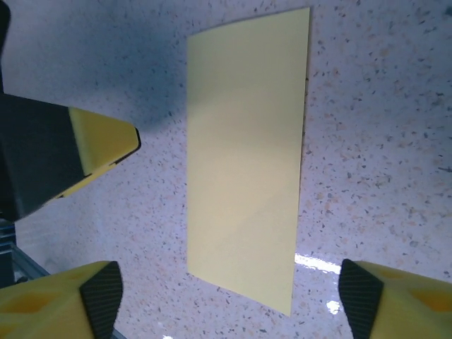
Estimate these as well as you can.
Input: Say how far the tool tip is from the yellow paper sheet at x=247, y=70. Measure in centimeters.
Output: 14 cm.
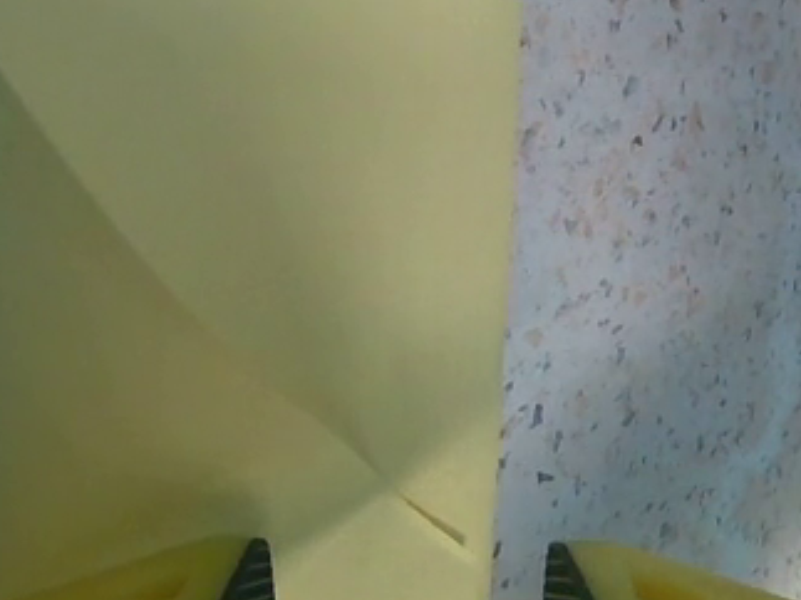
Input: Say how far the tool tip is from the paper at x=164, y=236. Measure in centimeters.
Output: 4 cm.
